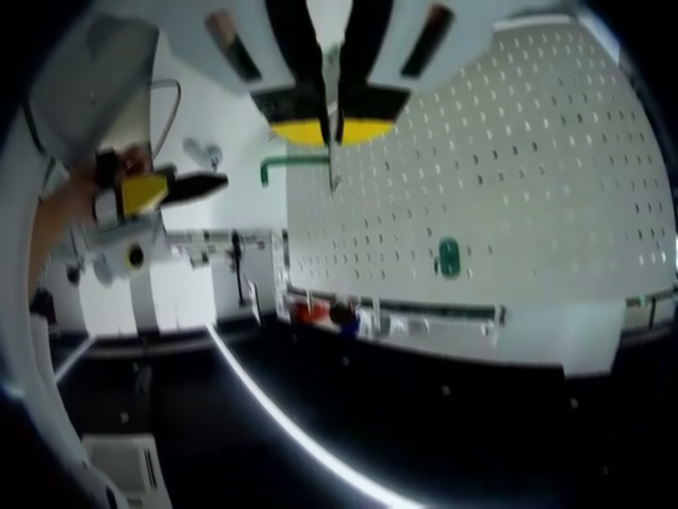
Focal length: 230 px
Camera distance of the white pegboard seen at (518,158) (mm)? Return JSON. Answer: {"estimate_mm": 165}
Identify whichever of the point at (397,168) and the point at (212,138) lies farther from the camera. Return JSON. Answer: {"estimate": "point at (212,138)"}
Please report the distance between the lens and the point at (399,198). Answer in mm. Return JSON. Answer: {"estimate_mm": 291}
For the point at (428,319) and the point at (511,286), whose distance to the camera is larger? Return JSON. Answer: {"estimate": "point at (428,319)"}
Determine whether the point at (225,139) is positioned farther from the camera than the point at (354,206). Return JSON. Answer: {"estimate": true}
